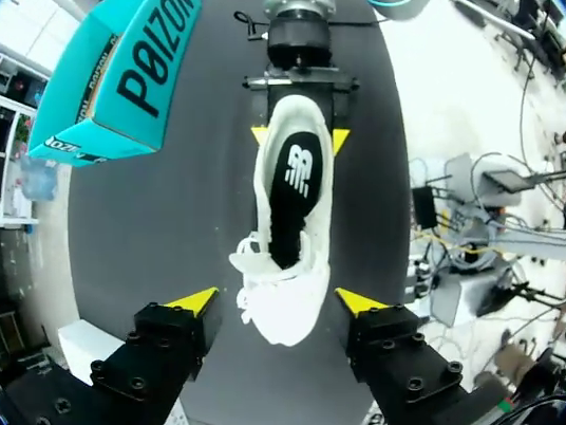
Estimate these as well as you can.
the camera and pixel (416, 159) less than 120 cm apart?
yes
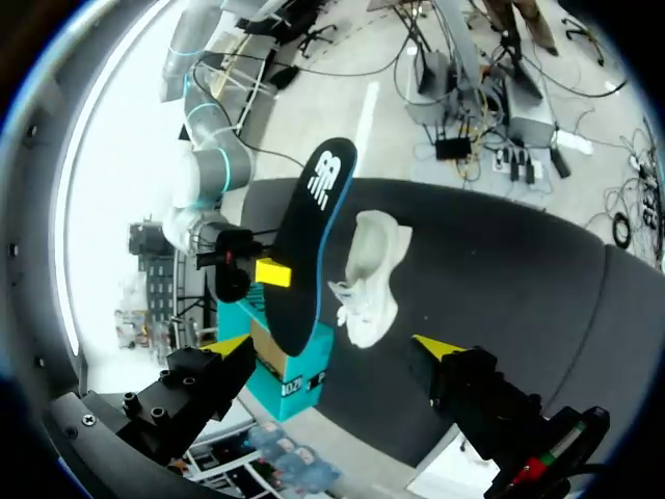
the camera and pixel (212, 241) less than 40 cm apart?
yes
